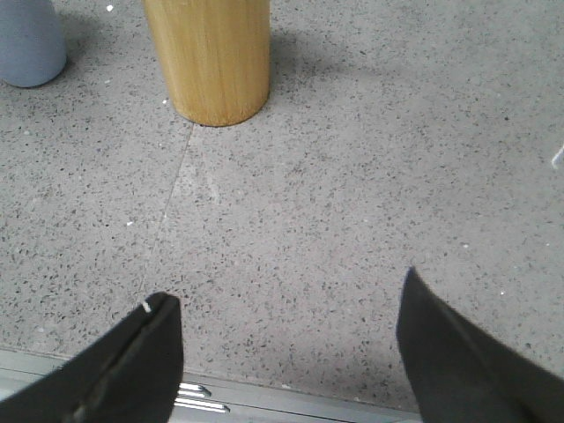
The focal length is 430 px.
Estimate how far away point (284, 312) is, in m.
0.260
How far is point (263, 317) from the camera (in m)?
0.258
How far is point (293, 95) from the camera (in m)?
0.347
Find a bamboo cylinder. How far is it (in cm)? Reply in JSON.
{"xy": [212, 43], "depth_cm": 26.7}
